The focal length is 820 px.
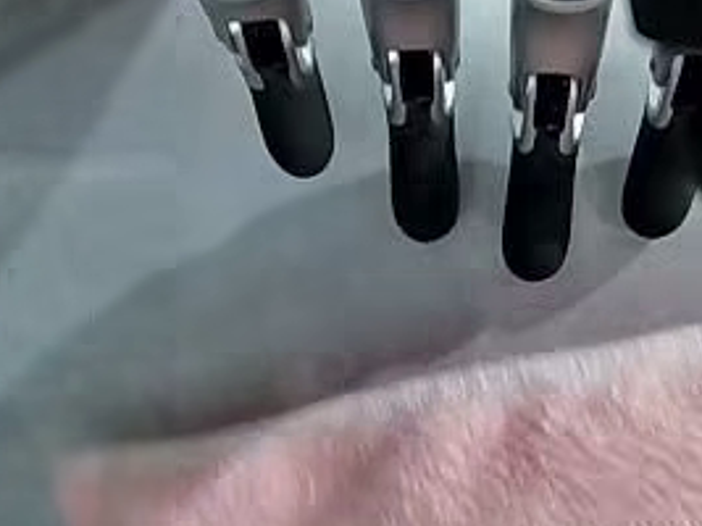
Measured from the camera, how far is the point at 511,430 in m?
0.173

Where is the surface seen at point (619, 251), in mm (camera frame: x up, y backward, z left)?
(3, -174, -58)

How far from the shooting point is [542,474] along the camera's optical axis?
0.554ft

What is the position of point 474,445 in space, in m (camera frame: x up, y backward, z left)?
(-0.040, -0.177, -0.027)

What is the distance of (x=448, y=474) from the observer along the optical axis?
0.180 meters

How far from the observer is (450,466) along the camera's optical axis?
18.0 centimetres

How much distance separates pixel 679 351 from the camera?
0.513 feet

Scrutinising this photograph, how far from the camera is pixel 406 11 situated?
0.136 metres

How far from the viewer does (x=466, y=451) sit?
178mm

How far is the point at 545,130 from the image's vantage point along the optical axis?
149 millimetres

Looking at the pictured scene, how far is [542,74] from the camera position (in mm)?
140
